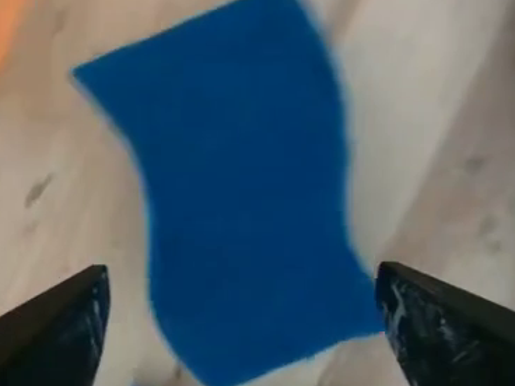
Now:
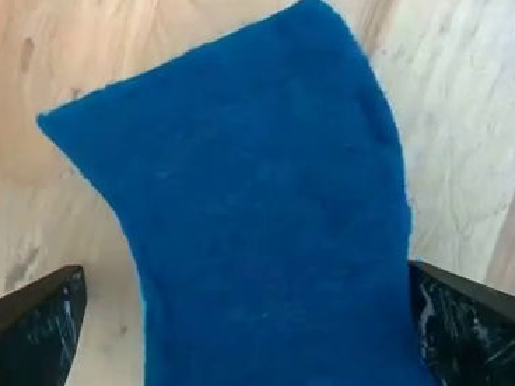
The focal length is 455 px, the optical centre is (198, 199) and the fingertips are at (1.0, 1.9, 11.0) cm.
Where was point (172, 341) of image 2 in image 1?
[167, 245]
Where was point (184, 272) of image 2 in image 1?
[177, 190]
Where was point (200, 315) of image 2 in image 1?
[190, 229]
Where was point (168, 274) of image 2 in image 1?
[165, 192]
